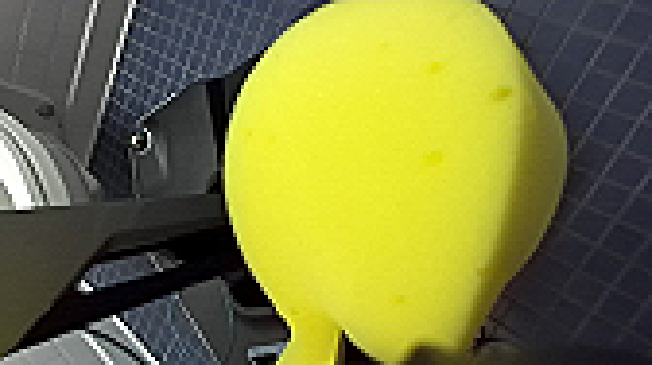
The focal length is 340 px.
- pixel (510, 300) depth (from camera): 64 cm.
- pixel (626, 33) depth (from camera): 55 cm.
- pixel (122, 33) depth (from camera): 112 cm.
